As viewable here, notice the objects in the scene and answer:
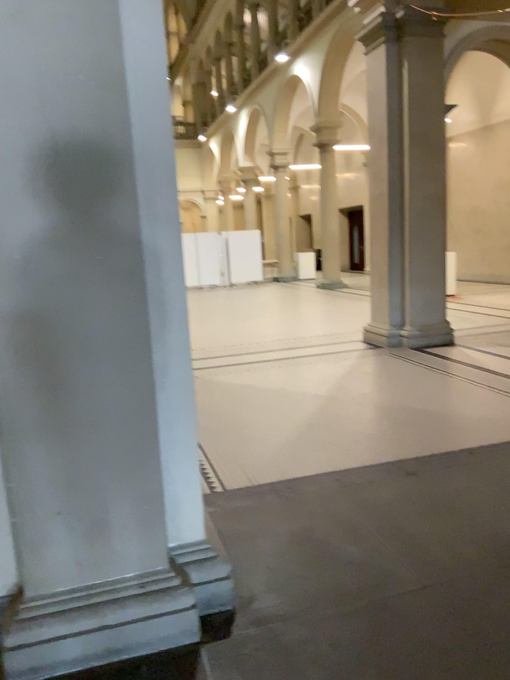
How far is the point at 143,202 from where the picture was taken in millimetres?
2156

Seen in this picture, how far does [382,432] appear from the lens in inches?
172

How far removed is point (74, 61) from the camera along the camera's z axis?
6.26 feet

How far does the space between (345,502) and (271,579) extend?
85 centimetres

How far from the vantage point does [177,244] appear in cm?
225

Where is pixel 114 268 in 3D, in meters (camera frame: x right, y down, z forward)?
(-0.51, -0.23, 2.05)

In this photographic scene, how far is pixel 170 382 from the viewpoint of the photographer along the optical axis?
7.61 feet

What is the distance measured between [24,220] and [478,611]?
2311 mm

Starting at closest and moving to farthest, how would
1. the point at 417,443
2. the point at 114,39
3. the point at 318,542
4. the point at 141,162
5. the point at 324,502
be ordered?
the point at 114,39 → the point at 141,162 → the point at 318,542 → the point at 324,502 → the point at 417,443

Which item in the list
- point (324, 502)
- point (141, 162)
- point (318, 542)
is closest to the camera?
point (141, 162)

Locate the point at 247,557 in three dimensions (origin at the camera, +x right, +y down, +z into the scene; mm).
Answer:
(-34, 1109, 2783)

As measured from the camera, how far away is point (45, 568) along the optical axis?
2.13 meters

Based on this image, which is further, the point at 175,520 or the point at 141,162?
the point at 175,520

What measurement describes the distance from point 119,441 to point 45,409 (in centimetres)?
30

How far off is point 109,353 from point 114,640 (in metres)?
1.09

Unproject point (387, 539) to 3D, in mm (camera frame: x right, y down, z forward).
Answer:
(680, 1050, 2873)

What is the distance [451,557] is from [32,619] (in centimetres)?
185

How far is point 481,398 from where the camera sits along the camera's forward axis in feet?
16.3

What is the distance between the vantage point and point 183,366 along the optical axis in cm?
239

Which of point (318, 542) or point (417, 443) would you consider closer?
point (318, 542)

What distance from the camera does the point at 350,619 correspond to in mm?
2303

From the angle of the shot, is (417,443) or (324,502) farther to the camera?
(417,443)

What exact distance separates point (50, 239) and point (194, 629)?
63.0 inches
